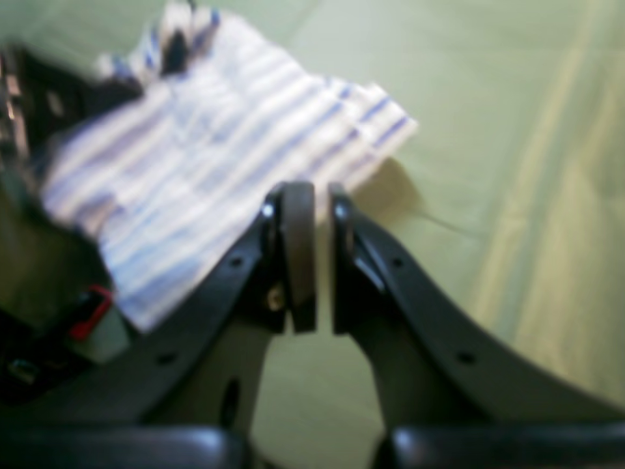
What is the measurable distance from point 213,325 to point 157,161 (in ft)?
0.661

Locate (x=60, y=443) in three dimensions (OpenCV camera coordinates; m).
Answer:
(-0.026, 0.022, 0.038)

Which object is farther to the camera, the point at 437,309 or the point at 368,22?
the point at 368,22

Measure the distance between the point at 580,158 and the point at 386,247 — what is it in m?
0.258

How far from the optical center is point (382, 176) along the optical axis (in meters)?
0.262

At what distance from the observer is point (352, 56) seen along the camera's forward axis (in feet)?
1.021

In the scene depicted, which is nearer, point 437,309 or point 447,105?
point 437,309

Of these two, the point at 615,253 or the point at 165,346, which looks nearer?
the point at 165,346

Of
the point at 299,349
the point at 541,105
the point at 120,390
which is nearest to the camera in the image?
the point at 120,390

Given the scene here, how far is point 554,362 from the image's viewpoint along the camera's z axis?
8.07 inches

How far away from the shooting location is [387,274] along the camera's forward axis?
78 mm

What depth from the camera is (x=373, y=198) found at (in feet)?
0.839

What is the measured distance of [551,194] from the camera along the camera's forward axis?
25.0cm

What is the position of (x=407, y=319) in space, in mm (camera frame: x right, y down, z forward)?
(18, 16, 65)

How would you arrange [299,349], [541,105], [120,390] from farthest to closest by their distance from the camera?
[541,105], [299,349], [120,390]

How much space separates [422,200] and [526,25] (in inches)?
8.47

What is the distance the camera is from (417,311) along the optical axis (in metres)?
0.067

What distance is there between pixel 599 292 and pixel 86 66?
43.4 centimetres

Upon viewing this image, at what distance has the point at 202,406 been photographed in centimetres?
5.9

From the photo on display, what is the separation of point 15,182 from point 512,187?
36.4cm

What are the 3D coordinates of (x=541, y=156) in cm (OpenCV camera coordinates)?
(17.2, -5.9, 26.3)

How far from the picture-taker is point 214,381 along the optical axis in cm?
6.4
